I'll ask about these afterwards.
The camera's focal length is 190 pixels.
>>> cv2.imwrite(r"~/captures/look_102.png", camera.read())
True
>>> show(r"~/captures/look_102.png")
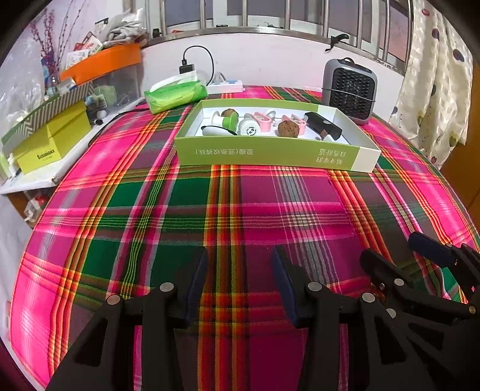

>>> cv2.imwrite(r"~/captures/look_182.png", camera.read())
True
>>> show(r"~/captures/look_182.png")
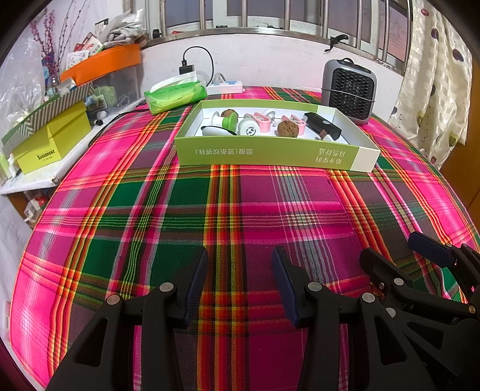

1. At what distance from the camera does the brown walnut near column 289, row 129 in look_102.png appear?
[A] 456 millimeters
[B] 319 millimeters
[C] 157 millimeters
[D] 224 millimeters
[D]
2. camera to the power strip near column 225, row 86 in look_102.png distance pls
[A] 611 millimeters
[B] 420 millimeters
[B]
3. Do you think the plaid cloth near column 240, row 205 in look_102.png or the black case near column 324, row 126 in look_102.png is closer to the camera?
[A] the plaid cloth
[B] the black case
[A]
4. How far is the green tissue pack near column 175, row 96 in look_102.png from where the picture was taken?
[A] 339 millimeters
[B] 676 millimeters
[A]
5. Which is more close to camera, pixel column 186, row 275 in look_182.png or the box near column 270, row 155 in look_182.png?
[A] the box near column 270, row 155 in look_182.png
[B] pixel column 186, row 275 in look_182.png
[B]
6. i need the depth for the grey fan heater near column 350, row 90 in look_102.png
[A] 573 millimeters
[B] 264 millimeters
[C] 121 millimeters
[B]
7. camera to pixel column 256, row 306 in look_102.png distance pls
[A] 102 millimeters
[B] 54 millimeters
[A]
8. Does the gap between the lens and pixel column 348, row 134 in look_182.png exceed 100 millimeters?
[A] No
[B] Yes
[B]
